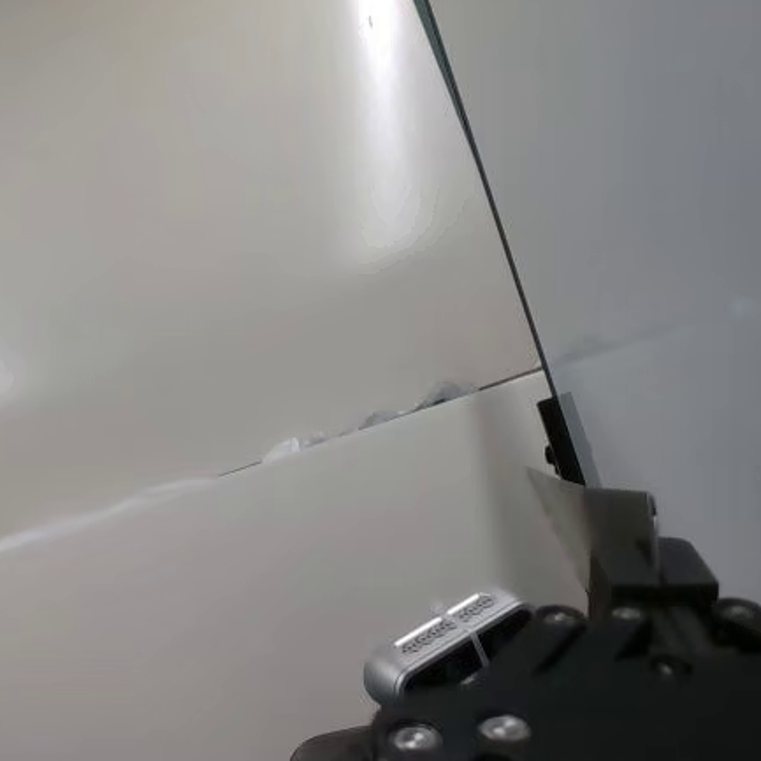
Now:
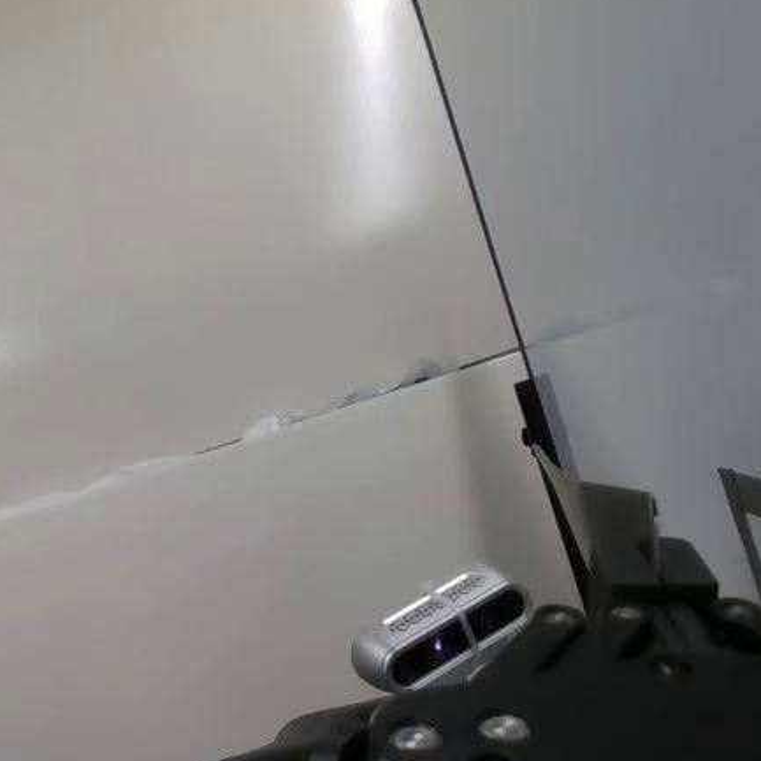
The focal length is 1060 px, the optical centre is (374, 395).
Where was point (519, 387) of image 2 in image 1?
[542, 405]
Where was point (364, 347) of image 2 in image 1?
[381, 370]
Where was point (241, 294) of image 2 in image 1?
[258, 318]
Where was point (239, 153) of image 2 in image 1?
[256, 180]
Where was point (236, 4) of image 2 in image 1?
[251, 35]
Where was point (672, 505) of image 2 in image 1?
[709, 514]
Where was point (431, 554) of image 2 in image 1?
[452, 575]
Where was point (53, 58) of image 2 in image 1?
[71, 89]
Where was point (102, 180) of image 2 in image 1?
[120, 207]
